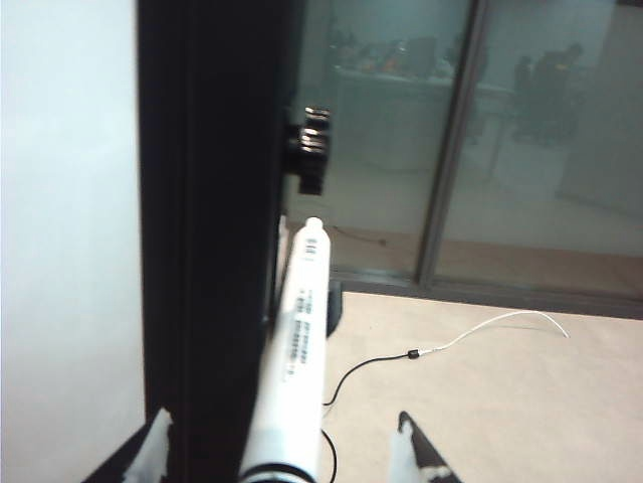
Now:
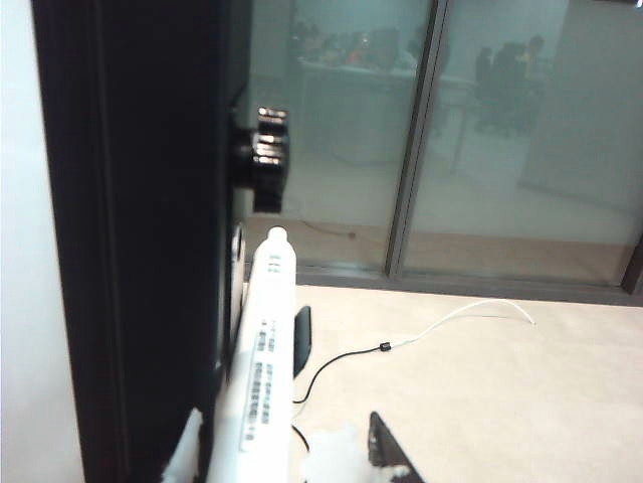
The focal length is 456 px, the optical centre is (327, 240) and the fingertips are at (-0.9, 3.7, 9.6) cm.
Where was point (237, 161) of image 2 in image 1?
[287, 151]
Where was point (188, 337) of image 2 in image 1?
[241, 292]
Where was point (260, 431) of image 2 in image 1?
[299, 369]
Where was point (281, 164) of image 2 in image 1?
[324, 153]
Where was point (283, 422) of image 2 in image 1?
[317, 367]
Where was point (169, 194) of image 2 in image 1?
[232, 173]
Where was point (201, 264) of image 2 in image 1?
[254, 231]
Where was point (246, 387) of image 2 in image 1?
[288, 337]
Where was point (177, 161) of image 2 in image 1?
[239, 146]
